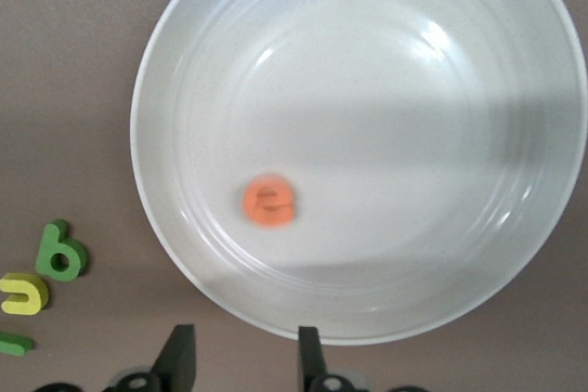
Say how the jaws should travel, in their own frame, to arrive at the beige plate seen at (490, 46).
Right by 106 millimeters, then up by 124 millimeters, then forward by 33 millimeters.
